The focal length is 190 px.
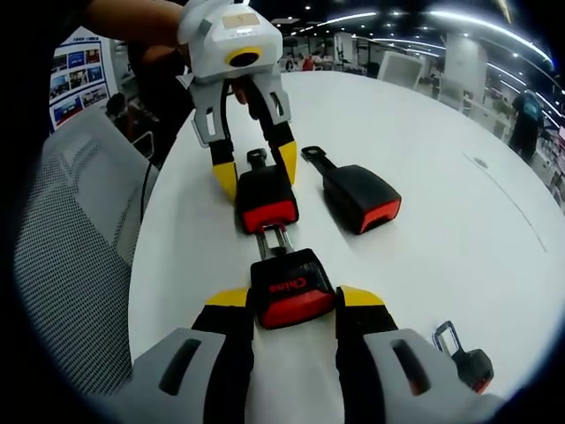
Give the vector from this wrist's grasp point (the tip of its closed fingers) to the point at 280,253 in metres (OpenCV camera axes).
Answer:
(-0.010, -0.026, 0.021)

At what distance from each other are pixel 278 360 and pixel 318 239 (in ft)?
0.34

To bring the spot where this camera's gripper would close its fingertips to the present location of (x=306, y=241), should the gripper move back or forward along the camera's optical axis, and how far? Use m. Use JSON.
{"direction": "forward", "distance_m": 0.034}

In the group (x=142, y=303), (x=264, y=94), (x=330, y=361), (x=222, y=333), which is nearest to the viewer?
(x=222, y=333)

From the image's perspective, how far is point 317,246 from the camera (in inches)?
6.06

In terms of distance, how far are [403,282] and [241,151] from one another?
283mm

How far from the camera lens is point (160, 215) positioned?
19.7 centimetres

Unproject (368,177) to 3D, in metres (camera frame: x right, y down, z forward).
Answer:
(0.079, -0.031, 0.167)

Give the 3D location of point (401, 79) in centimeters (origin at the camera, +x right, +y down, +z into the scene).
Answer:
(85.0, -97.2, 93.8)

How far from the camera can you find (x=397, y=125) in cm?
34.9

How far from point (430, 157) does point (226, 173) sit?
327 mm

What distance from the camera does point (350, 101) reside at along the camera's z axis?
49.5 centimetres

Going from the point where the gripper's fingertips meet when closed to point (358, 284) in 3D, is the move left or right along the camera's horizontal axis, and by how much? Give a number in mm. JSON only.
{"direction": "right", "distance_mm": 50}

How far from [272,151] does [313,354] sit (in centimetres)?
19.2

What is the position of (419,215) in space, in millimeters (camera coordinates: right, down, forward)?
(144, 6, 166)

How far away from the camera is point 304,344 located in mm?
100

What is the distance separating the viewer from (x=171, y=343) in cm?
4.6

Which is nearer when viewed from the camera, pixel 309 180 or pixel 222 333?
pixel 222 333

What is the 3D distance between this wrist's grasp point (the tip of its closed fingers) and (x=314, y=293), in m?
0.03

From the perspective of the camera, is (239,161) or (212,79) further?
(239,161)

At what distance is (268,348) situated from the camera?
99 mm

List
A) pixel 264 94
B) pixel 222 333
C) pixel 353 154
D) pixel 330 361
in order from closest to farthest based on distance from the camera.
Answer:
pixel 222 333, pixel 330 361, pixel 264 94, pixel 353 154

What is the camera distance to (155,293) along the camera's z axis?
0.411 feet

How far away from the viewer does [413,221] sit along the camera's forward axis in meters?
0.16

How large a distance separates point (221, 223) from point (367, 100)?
60.5cm

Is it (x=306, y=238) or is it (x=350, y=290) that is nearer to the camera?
(x=350, y=290)

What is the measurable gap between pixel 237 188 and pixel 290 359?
156 millimetres
